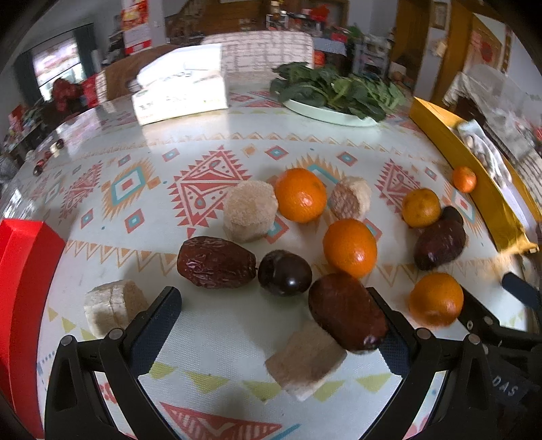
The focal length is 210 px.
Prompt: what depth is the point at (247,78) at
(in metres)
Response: 0.374 meters

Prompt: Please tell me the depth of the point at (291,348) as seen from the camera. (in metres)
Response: 0.083 meters

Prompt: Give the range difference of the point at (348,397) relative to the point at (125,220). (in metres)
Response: -0.067 meters

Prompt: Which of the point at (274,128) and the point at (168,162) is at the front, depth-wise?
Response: The point at (168,162)

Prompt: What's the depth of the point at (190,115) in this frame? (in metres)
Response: 0.253 meters

